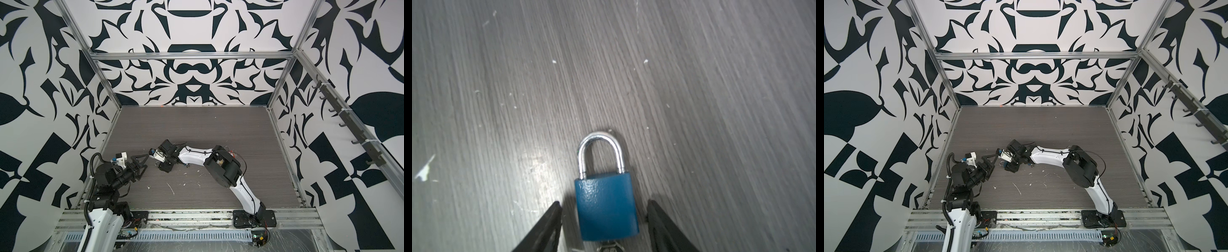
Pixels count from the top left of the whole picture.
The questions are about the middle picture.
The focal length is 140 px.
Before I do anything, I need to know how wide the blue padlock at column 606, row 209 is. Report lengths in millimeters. That'd be about 36 mm.
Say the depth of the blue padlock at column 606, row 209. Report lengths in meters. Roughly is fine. It's 0.09 m away.
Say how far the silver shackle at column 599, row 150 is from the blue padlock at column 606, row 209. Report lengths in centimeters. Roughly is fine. About 4 cm apart.
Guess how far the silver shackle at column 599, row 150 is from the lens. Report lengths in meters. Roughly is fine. Looks like 0.10 m.
